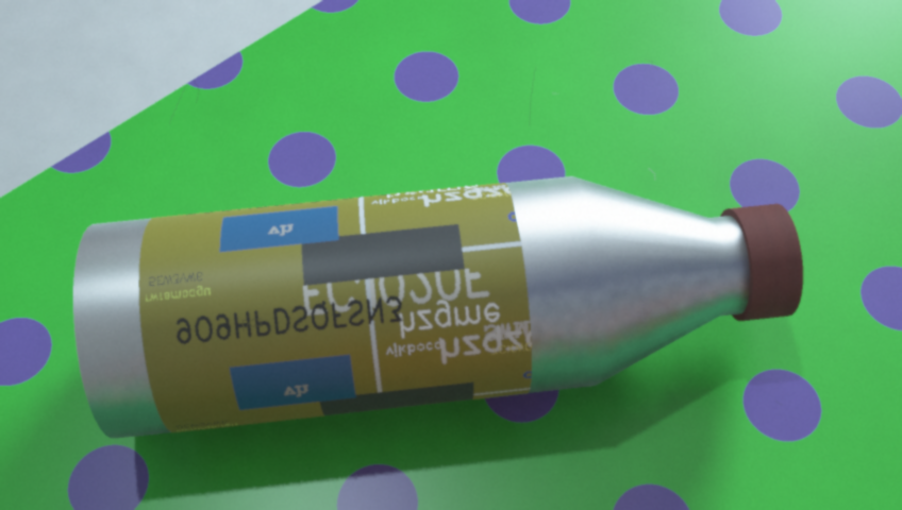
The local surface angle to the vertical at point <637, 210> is 60°.
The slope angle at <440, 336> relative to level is 50°.
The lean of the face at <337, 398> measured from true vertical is 7°.
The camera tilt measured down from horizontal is 60°.
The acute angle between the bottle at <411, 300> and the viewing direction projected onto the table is 84°.
